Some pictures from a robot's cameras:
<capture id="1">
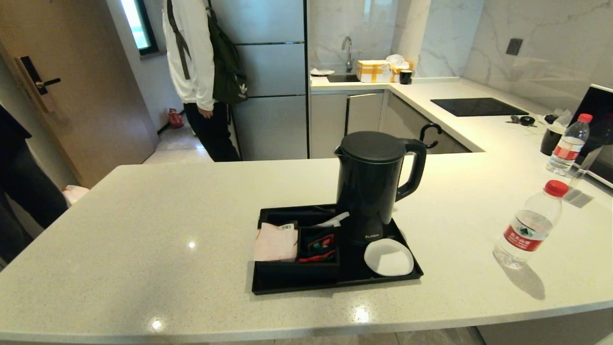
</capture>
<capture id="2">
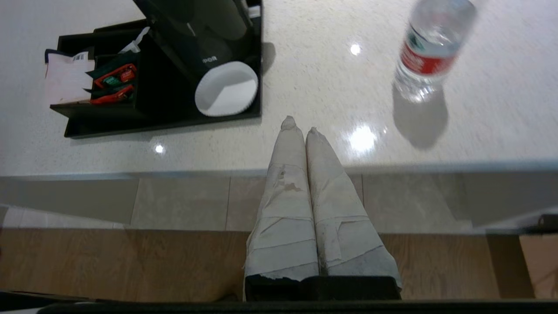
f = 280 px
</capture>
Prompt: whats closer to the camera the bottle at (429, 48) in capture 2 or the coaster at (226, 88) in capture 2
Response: the bottle

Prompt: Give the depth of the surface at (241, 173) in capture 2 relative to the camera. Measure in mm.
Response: about 422 millimetres

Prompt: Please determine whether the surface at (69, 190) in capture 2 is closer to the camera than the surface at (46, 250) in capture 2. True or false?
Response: true

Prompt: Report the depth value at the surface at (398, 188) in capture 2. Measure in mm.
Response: about 1186 millimetres

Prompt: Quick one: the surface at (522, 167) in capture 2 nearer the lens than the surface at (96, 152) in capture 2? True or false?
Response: true

